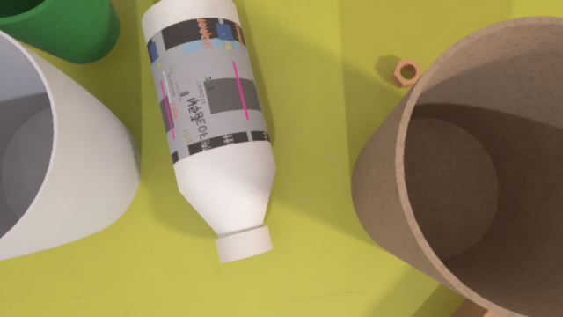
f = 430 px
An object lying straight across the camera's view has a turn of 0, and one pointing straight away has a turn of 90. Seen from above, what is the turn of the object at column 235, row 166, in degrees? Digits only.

76

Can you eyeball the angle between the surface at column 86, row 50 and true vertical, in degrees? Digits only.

7

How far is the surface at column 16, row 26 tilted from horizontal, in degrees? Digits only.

83

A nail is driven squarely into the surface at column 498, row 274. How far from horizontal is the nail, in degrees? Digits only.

3

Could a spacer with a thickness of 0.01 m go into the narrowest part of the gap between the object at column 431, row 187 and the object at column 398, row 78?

Yes

